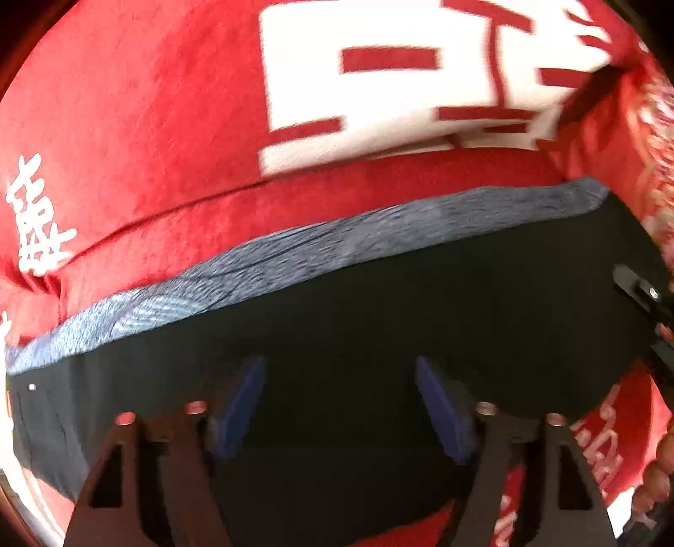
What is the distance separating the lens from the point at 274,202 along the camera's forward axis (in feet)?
0.618

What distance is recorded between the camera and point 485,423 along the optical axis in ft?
0.204

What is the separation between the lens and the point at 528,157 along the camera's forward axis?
0.201 metres

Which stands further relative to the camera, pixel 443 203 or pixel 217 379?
pixel 443 203

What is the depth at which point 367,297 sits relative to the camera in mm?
146

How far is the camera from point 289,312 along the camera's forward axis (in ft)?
0.476

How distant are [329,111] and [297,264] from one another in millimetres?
102

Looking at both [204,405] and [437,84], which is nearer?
[204,405]

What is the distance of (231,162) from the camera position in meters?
0.151

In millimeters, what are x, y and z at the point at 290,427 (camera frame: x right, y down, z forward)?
(-26, 76, 123)

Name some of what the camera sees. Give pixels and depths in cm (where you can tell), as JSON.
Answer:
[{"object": "large white character", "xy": [379, 84], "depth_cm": 12.5}, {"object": "grey patterned band", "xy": [337, 248]}]

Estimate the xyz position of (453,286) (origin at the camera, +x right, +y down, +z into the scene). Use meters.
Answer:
(0.070, 0.000, 0.145)

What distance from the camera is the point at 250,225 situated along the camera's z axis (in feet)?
0.602

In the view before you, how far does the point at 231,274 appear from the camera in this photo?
150mm

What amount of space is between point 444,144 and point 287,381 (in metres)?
0.230

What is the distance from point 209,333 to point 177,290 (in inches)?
1.49

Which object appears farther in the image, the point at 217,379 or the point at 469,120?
the point at 469,120
